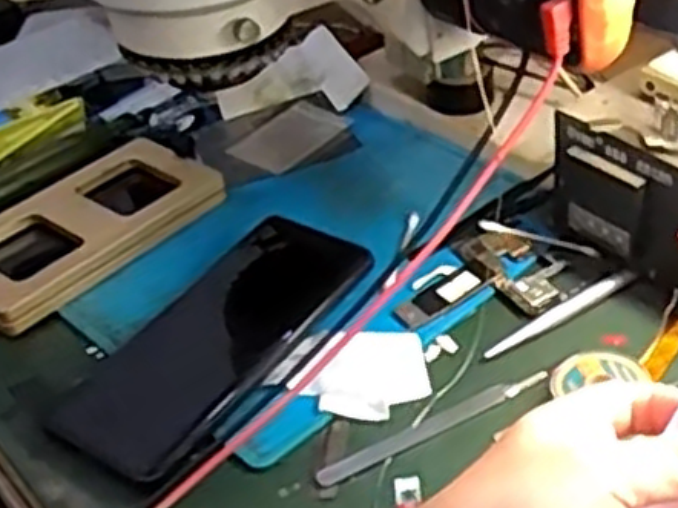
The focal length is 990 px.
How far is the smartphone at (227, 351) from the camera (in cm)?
50.2
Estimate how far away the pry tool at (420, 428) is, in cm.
46.1
